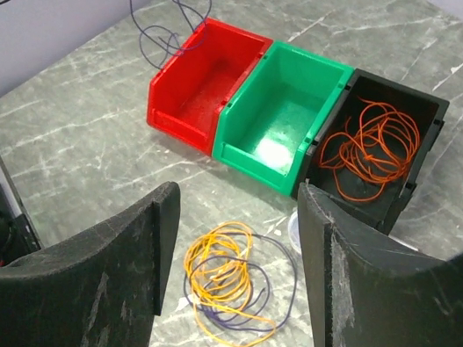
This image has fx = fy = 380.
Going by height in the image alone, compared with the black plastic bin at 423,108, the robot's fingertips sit lower.
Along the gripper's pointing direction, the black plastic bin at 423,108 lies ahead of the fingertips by 25cm.
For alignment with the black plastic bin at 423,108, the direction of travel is right.
